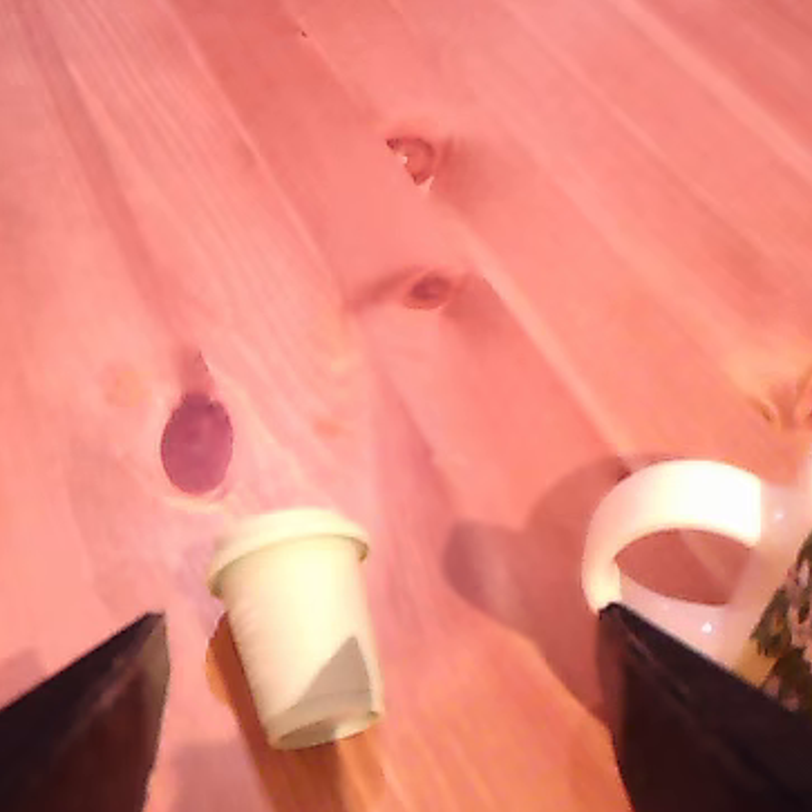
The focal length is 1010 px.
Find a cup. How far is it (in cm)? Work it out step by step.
Position in the image: (282, 576)
Edges: (283, 510), (306, 746)
Size in pixels = √((306 - 283)² + (746 - 510)²) = 237 px
True size ≈ 4.9 cm
Depth = focal length · true size / size in pixels = 1010 · 4.9 / 237 = 20.9 cm
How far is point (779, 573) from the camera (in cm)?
17.6
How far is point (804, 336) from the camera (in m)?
0.306
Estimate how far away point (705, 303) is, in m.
0.313
